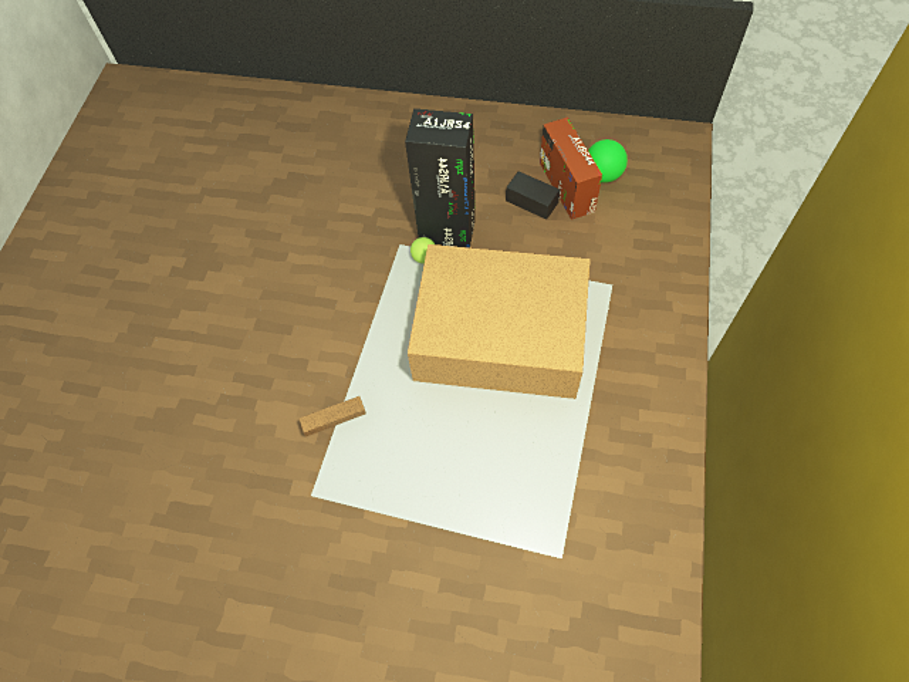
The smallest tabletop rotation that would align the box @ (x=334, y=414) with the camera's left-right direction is 22°.
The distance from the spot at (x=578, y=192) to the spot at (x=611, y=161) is 3in.
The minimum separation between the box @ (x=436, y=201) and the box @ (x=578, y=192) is 6in.
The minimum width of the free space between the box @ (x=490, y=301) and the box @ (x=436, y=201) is 2in.
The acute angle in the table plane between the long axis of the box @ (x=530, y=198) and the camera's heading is 54°.
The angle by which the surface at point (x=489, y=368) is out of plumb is 1°.
